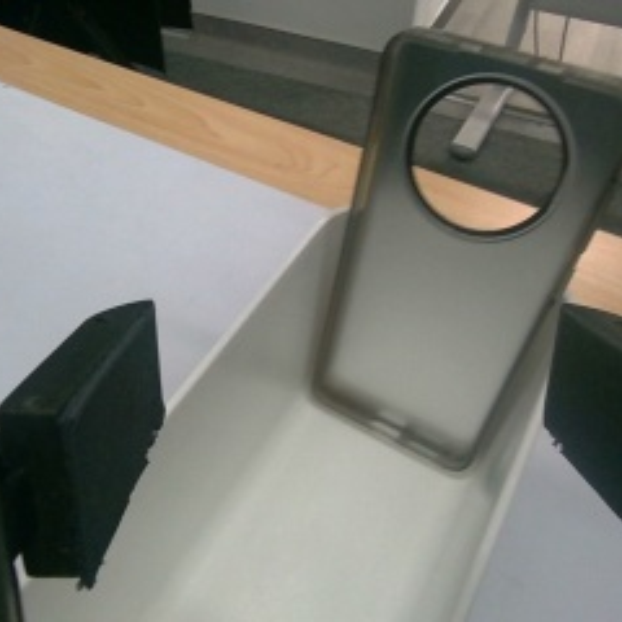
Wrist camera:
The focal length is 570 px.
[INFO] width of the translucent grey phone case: 81 millimetres
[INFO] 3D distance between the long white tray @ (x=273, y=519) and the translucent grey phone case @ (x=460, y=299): 119 millimetres
